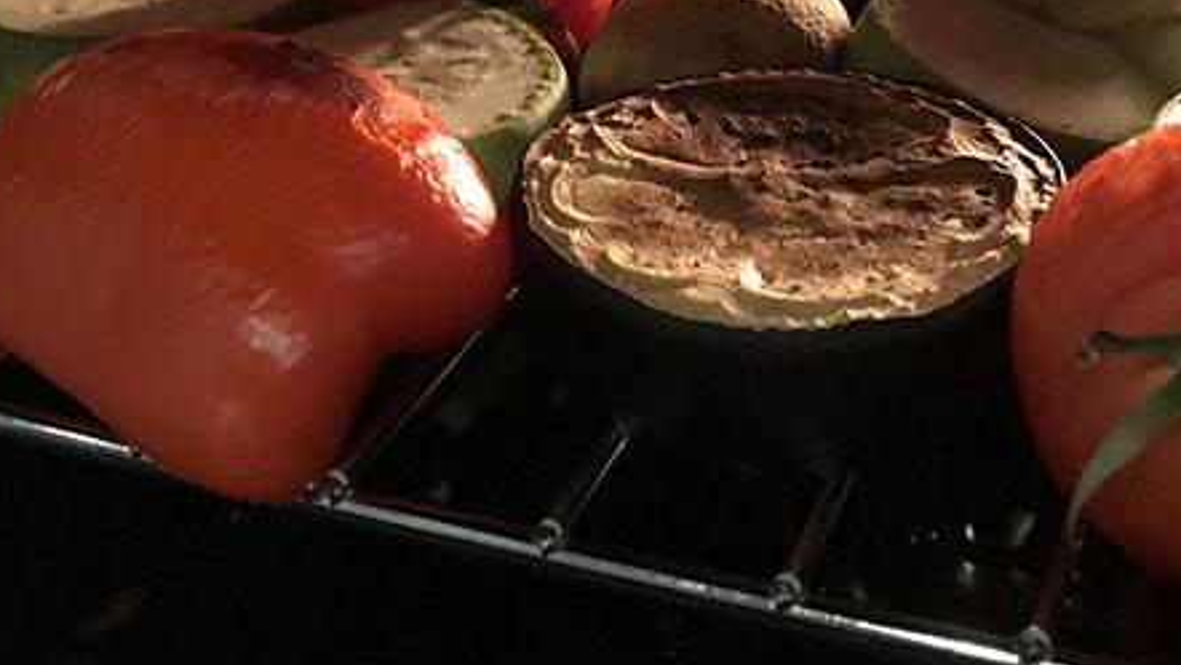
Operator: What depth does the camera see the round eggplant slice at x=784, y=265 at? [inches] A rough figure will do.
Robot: 15 in
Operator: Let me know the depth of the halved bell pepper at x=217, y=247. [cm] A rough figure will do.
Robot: 38 cm
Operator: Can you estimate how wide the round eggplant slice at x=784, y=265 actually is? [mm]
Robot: 67 mm
